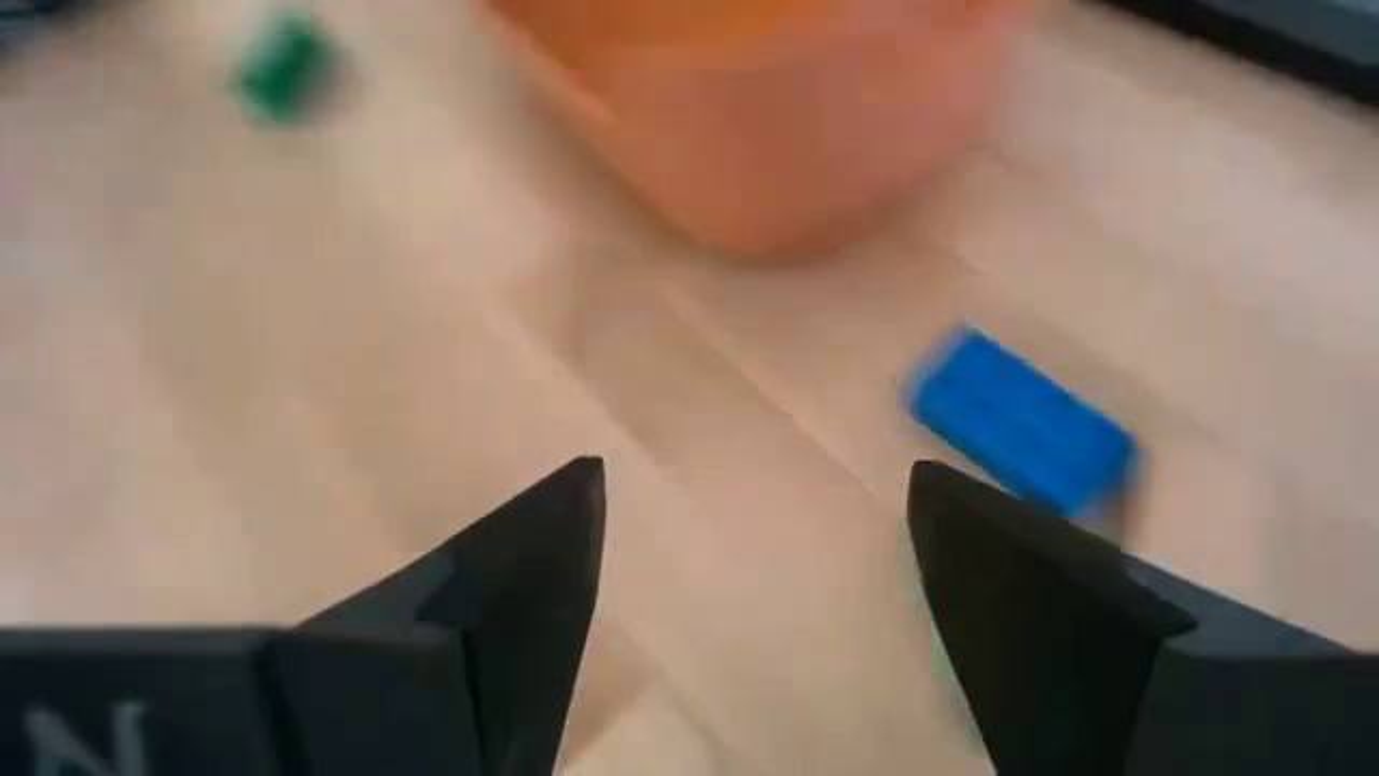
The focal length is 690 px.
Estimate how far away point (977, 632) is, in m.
0.087
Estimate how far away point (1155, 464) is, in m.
0.219
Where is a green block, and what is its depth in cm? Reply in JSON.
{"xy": [285, 65], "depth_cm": 39.2}
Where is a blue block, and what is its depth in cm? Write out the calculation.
Pixel: (1056, 451)
Edge pixels: (932, 368), (1112, 490)
Span in the image = sqrt((1112 - 932)^2 + (490 - 368)^2) = 217 px
Physical span ≈ 6.5 cm
Distance = focal length * physical span / span in the image = 690 * 6.5 / 217 = 20.7 cm
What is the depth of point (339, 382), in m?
0.295
